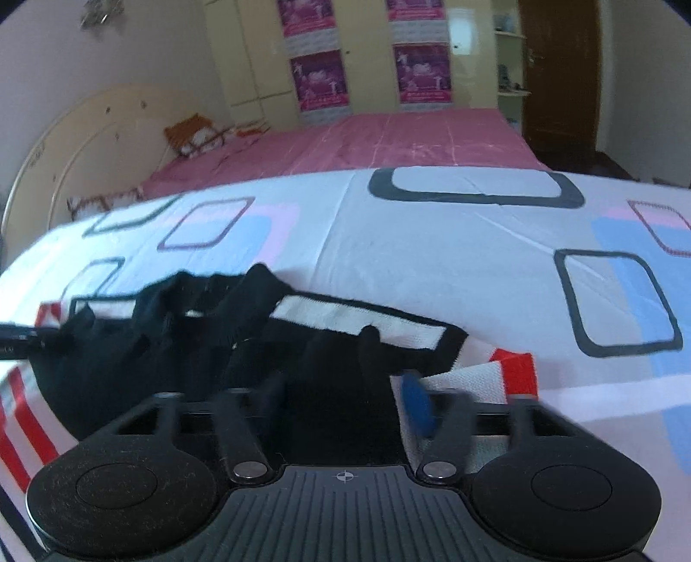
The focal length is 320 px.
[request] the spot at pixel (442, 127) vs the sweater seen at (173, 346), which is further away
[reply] the spot at pixel (442, 127)
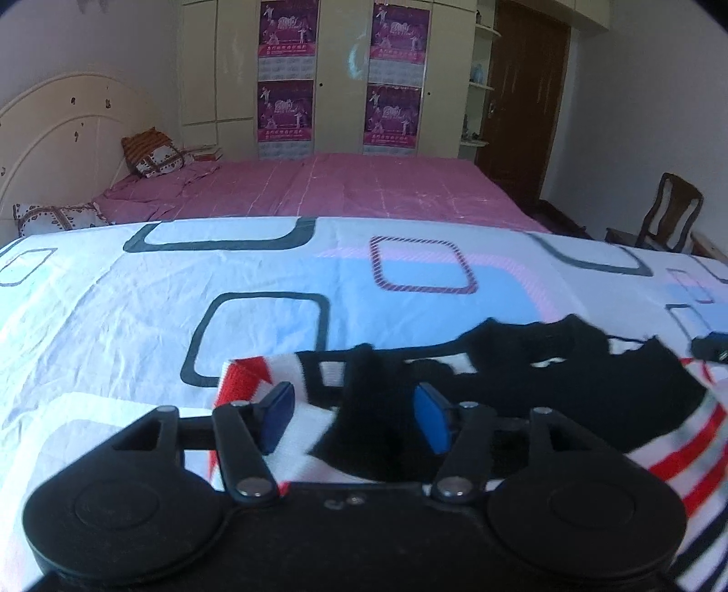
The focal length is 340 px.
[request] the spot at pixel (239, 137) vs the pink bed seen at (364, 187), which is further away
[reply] the spot at pixel (239, 137)
